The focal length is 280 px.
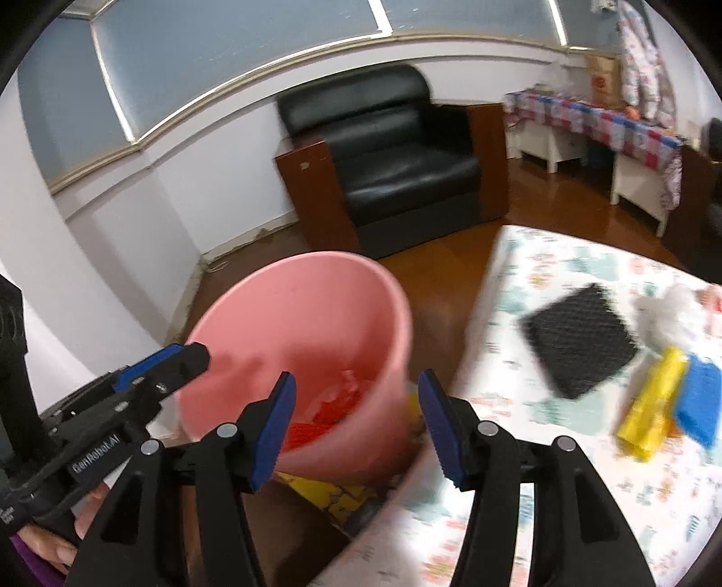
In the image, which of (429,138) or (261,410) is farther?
(429,138)

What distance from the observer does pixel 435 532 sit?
11.7 centimetres

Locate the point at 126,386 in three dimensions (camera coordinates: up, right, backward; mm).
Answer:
(-36, -103, -86)

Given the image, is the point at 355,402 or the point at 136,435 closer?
the point at 136,435

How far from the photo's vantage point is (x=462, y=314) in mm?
837

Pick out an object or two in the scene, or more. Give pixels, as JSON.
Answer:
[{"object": "table", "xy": [602, 421]}]

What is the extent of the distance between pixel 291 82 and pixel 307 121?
0.998 ft

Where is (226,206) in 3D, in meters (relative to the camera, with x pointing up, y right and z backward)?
(0.610, -0.819, -1.492)

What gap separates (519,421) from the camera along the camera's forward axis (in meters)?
0.152

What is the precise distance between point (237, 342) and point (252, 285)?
69 millimetres

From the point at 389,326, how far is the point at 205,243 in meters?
1.754

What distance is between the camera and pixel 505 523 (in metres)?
0.040

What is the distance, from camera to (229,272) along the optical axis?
1.489m

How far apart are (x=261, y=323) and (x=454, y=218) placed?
97.2 centimetres

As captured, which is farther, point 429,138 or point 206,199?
point 206,199

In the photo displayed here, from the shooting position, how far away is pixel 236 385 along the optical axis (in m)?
0.290

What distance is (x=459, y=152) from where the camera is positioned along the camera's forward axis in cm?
95.5

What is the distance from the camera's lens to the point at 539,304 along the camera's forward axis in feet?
0.673
